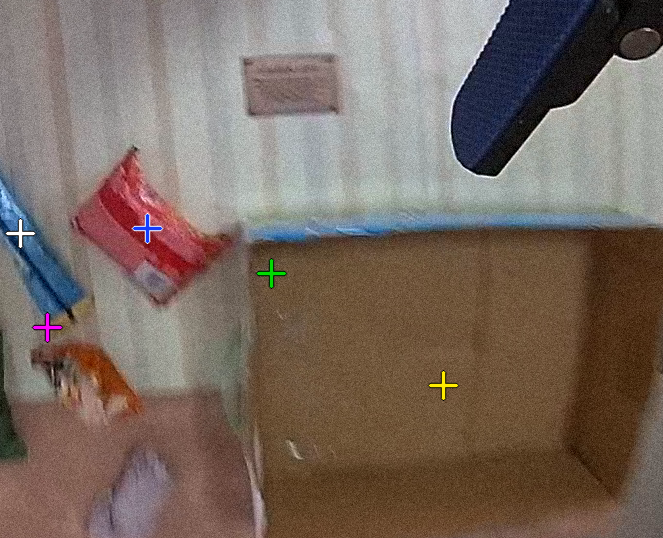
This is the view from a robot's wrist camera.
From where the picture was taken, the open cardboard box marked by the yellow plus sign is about 52 cm away.
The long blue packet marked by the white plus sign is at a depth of 43 cm.
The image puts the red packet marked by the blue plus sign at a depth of 43 cm.
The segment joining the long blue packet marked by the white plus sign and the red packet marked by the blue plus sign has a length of 11 cm.
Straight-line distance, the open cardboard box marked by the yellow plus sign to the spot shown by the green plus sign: 18 cm.
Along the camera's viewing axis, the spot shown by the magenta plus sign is 46 cm out.
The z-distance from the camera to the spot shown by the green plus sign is 48 cm.
